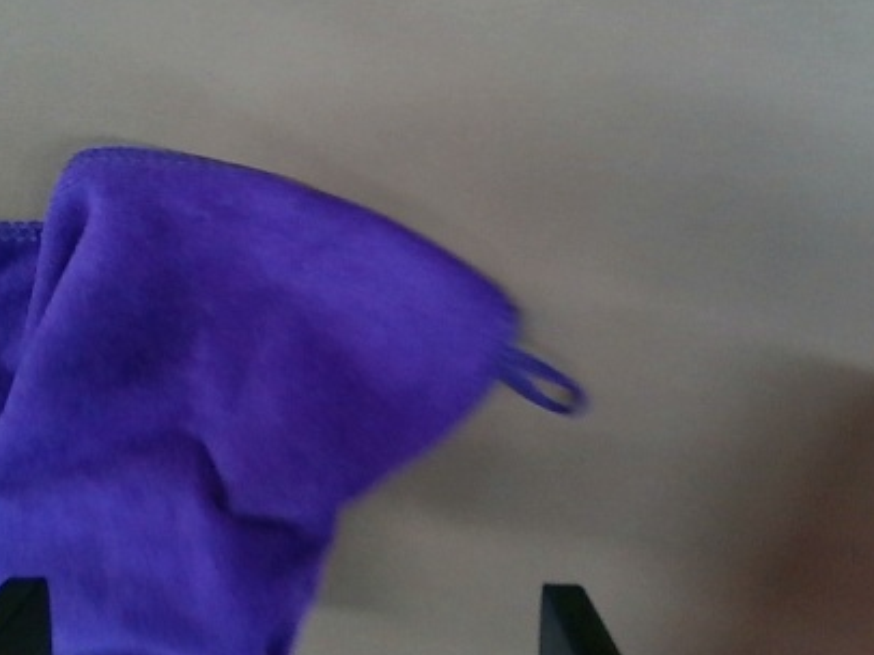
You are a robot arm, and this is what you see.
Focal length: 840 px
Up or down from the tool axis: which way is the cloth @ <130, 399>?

up

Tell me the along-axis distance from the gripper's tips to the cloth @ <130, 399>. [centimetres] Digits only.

7.6

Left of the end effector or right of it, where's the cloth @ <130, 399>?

left

